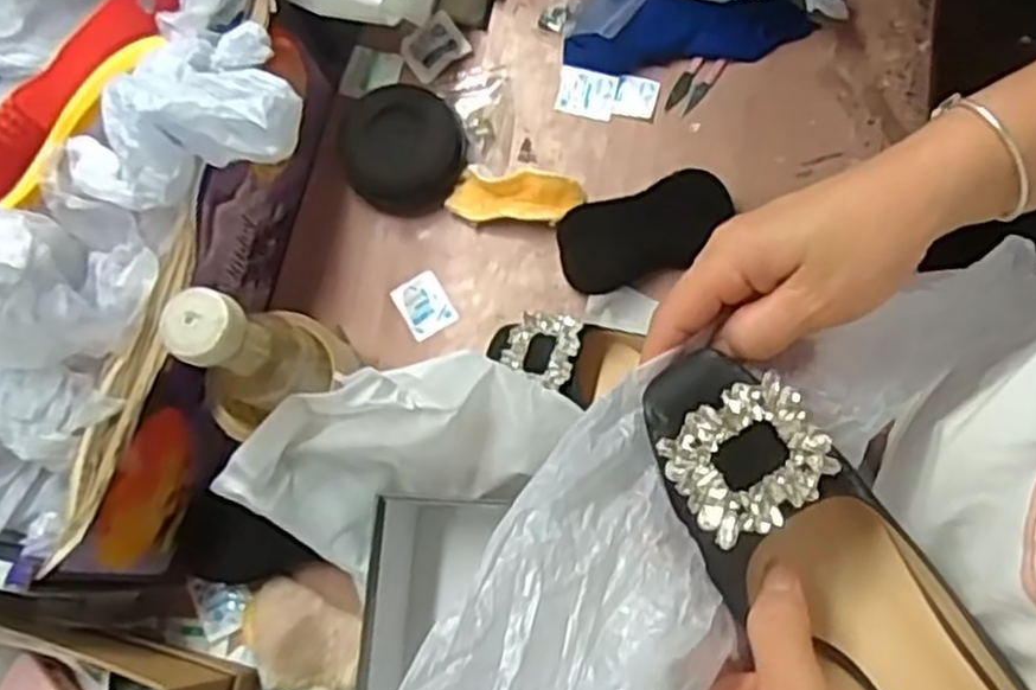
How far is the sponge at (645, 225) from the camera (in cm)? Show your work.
Endpoints: (559, 262), (734, 204)
Physical size ≈ 13.6 cm
Apparent size = sqrt((734 - 559)^2 + (262 - 204)^2) = 184 px
Focal length ≈ 910 px
Depth = focal length * physical size / apparent size = 910 * 13.6 / 184 = 67.3 cm
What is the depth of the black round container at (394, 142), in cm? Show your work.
Endpoints: (402, 82), (402, 218)
Physical size ≈ 10.2 cm
Apparent size = 218 - 82 = 136 px
Depth = focal length * physical size / apparent size = 910 * 10.2 / 136 = 68.2 cm
